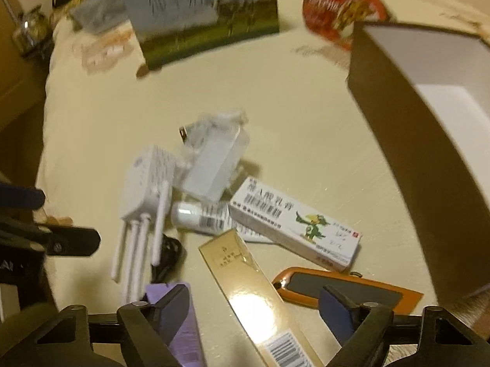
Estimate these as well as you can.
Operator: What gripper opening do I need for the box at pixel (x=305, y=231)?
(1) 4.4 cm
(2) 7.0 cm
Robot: (1) 4.4 cm
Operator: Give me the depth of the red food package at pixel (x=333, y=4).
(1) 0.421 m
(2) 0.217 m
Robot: (1) 0.421 m
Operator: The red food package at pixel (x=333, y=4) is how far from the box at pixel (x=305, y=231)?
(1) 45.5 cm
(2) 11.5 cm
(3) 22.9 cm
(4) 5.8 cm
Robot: (1) 45.5 cm
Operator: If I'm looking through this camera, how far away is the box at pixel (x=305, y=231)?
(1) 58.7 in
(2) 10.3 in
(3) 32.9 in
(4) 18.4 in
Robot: (2) 10.3 in
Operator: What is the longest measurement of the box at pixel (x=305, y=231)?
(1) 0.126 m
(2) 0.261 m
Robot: (1) 0.126 m
